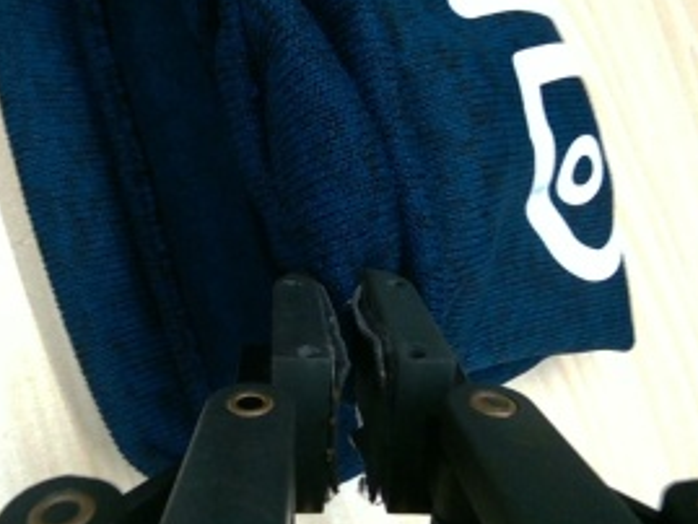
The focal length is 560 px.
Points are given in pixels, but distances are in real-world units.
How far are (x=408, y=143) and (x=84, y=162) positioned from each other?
0.080 metres

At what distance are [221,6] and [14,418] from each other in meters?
0.109

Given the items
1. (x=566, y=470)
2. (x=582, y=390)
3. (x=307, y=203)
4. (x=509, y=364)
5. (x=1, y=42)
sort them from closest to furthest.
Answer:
(x=566, y=470) < (x=307, y=203) < (x=1, y=42) < (x=509, y=364) < (x=582, y=390)

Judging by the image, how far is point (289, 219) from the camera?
109 mm

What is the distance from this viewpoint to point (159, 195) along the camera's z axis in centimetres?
13.8

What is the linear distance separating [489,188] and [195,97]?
0.068 metres

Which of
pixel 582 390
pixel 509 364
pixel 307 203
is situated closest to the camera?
pixel 307 203

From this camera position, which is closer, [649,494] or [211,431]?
[211,431]

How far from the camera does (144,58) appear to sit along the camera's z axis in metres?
0.134

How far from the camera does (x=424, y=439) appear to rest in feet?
0.261

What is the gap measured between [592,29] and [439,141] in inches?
7.24

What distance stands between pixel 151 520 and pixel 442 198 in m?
0.079

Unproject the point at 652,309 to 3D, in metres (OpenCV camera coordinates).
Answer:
(0.124, 0.020, 0.244)

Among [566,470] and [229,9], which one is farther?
[229,9]

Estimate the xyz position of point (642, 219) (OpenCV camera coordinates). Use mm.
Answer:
(122, -18, 251)

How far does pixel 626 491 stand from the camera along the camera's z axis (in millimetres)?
221

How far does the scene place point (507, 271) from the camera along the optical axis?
160mm

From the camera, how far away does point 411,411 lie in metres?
0.078

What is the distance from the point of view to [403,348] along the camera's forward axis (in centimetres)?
7.9

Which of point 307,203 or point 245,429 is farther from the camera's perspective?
point 307,203

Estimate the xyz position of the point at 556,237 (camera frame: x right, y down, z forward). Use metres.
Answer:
(0.060, -0.007, 0.173)

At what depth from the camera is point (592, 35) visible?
0.258 metres

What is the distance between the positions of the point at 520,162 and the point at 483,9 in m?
0.043
